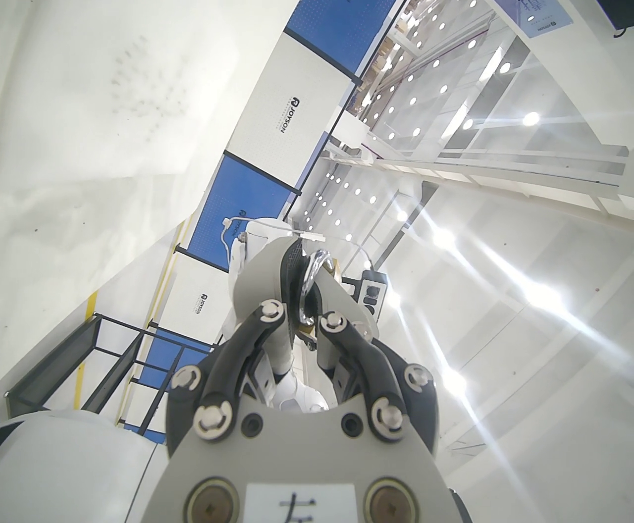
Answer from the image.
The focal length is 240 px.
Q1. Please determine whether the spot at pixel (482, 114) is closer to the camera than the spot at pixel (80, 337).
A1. nope

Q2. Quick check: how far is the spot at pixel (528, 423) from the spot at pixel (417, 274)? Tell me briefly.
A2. approx 5.06 meters

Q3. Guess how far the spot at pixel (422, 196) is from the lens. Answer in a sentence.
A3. The depth is 9.06 meters.

